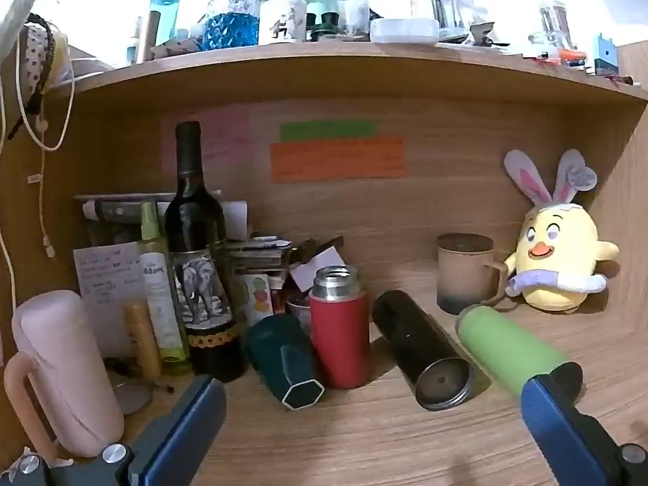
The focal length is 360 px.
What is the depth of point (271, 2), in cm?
27.7
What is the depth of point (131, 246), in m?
0.348
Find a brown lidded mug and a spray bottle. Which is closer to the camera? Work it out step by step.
Brown lidded mug: pixel (467, 273), depth ≈ 52.1 cm
Spray bottle: pixel (158, 285), depth ≈ 35.7 cm
Comparison: 35.7 < 52.1
Answer: spray bottle
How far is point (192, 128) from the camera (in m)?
0.313
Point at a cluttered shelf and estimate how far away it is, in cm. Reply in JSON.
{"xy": [352, 62], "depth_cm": 31.1}
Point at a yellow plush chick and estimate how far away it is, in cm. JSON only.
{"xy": [560, 256], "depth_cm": 48.5}
